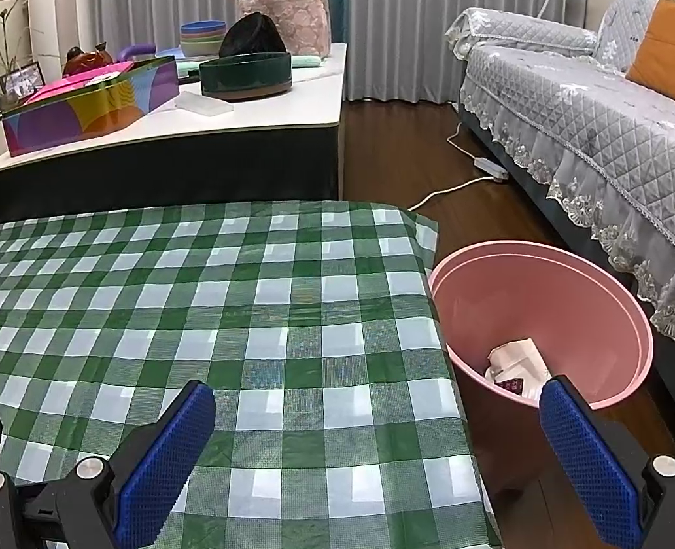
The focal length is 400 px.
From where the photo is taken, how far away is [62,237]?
451 mm

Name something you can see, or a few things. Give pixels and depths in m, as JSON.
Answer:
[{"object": "pink bin", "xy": [625, 302], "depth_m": 0.371}]

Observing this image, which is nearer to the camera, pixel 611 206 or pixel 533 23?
pixel 611 206

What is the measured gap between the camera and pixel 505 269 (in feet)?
1.536

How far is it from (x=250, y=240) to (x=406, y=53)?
2.030m

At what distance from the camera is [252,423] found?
24.5 centimetres

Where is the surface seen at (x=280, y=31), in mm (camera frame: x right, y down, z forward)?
(-146, -573, 824)

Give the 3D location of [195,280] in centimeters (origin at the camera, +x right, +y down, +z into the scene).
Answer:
(-13.6, 0.6, 36.8)

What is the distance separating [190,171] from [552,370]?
53.7 cm

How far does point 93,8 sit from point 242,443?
2610 mm

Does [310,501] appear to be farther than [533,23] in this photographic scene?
No

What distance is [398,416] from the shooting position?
0.246 metres

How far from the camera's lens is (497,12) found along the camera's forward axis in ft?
4.626

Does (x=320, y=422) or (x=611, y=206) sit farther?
(x=611, y=206)

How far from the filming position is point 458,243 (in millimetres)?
971

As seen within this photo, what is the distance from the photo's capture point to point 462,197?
3.854 feet

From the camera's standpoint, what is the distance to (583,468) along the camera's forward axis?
0.074m

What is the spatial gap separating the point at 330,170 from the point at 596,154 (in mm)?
586
